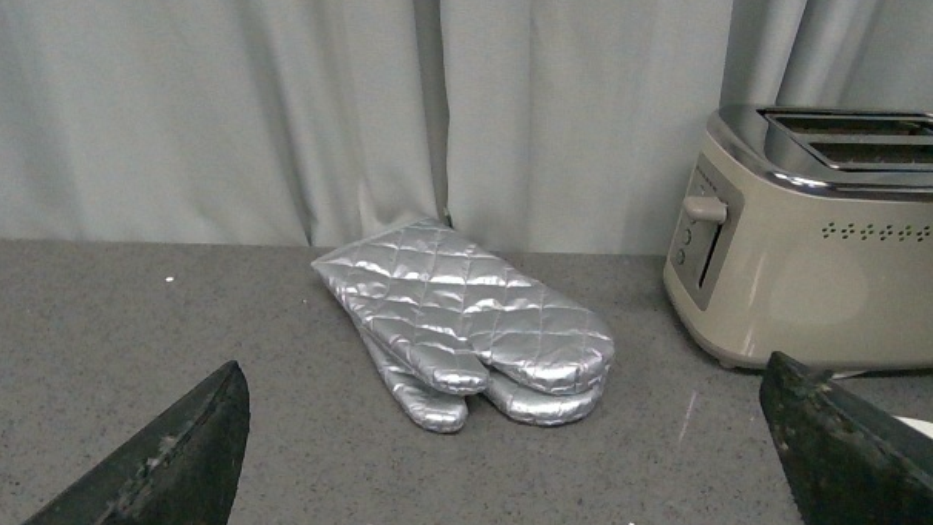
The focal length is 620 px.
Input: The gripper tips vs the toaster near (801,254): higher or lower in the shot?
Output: The gripper tips are lower in the shot.
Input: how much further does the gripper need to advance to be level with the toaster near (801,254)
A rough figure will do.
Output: Approx. 31 cm.
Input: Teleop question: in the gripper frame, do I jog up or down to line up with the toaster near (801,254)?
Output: It's down in the gripper's frame.
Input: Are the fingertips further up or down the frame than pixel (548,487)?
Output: In the frame, the fingertips appear further up.
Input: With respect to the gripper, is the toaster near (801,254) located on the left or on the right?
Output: I'd say right.
